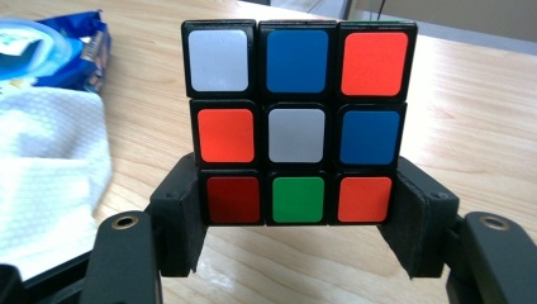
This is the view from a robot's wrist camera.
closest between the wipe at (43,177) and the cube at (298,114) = The cube.
